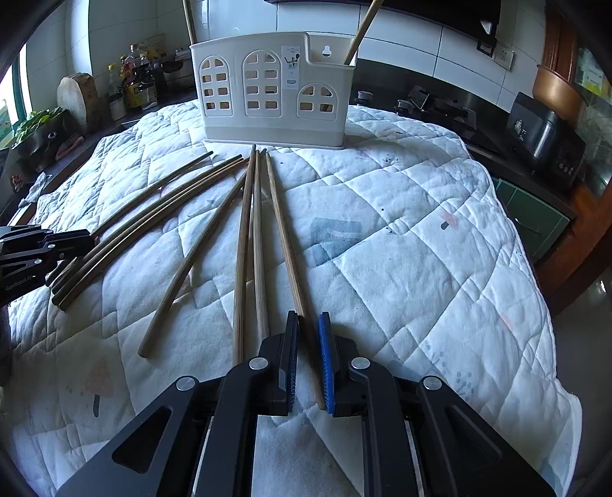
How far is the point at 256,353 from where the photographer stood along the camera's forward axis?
116mm

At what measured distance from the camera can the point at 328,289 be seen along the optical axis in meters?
0.143

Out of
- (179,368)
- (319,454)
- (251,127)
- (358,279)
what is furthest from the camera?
(251,127)

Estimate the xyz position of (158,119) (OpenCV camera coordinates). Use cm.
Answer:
(-32.4, -31.3, 37.9)

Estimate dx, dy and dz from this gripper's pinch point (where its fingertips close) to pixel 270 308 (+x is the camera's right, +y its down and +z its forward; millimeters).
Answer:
(-21, -9, 4)

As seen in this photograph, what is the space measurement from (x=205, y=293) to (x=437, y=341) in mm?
146

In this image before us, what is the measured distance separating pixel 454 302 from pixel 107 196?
14.27 inches

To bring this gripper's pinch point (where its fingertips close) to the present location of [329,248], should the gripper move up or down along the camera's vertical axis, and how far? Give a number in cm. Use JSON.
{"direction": "up", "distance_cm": 4.5}

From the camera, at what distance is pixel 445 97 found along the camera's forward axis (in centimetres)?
66.5

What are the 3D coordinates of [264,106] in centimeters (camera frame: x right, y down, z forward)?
(-4.6, -17.5, 22.5)

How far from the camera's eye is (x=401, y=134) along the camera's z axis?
1.034 feet

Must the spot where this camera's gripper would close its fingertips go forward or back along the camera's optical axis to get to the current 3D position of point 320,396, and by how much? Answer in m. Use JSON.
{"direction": "back", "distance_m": 0.026}

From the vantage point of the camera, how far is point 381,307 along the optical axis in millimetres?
136

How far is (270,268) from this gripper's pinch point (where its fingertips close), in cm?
4.4

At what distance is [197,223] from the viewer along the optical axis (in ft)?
0.567

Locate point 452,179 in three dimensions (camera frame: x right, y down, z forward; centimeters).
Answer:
(18.4, -10.0, 24.0)

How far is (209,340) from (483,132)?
2.993ft

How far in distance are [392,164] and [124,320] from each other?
0.978ft

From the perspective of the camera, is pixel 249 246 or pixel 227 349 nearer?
pixel 227 349

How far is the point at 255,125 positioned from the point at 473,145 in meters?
0.536

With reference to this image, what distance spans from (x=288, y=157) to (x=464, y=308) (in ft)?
0.728

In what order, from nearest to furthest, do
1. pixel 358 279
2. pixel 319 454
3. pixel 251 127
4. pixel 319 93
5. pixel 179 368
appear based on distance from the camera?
pixel 319 454 → pixel 179 368 → pixel 358 279 → pixel 319 93 → pixel 251 127

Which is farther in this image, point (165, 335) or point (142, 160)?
point (142, 160)

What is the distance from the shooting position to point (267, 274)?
14.7cm

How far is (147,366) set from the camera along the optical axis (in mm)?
103

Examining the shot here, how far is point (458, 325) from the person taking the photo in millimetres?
127

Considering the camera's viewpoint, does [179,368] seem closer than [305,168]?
Yes
